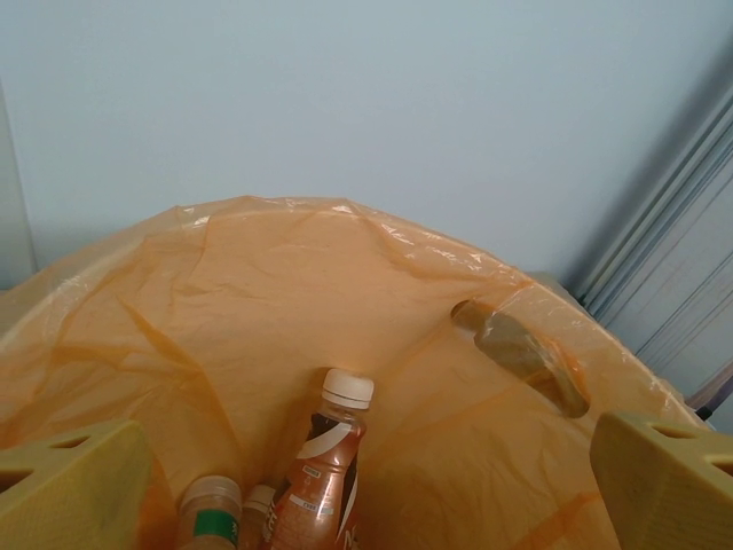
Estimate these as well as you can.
(1) which is nearer, the spot at (322, 441) or the spot at (117, 508)
Solution: The spot at (117, 508)
(2) Estimate depth: the spot at (670, 488). A rough figure will do. Don't use digits.
Solution: Seven centimetres
(3) Which one is closer up, the spot at (140, 30) or the spot at (535, 183)?
Solution: The spot at (140, 30)
(4) Under 10 centimetres from the camera, the spot at (709, 473)?
Solution: Yes
(5) Tell me how far it is between the spot at (117, 508) and the spot at (709, 473). A rough figure will do. Don't use digits.
Solution: Ten centimetres
